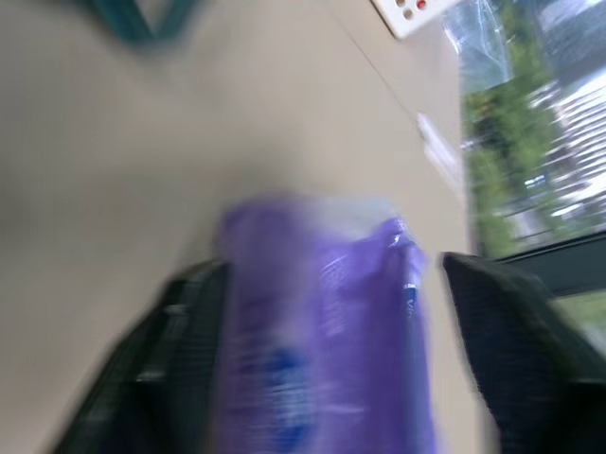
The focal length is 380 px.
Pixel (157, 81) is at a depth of 6 in.
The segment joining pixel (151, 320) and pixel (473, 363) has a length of 3 in.
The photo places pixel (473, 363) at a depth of 3 in.
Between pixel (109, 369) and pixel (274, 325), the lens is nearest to pixel (109, 369).
